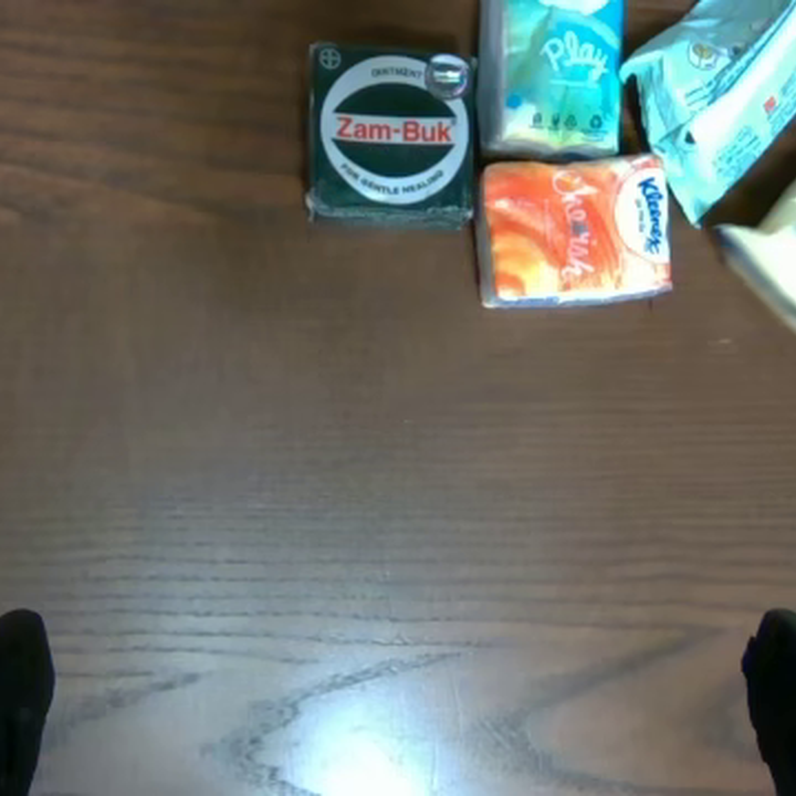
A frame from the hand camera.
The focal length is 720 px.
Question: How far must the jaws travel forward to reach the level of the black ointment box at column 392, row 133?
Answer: 8.5 inches

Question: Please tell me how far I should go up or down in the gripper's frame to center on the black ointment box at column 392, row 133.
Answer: 1.7 inches up

